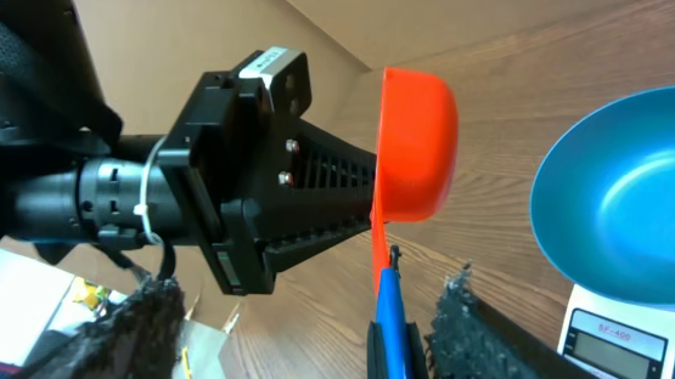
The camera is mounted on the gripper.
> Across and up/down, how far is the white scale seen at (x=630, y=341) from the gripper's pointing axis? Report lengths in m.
Aligning the claw with the white scale seen at (x=630, y=341) in gripper coordinates takes 0.247 meters to the right and 0.187 meters down.
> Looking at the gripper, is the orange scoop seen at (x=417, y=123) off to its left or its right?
Right, as far as I can tell.
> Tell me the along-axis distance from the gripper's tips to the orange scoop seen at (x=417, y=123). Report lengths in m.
0.063 meters from the fingertips.
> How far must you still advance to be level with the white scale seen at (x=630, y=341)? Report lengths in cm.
I'd say 14.9 centimeters.
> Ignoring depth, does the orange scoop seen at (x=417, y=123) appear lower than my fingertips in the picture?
No.
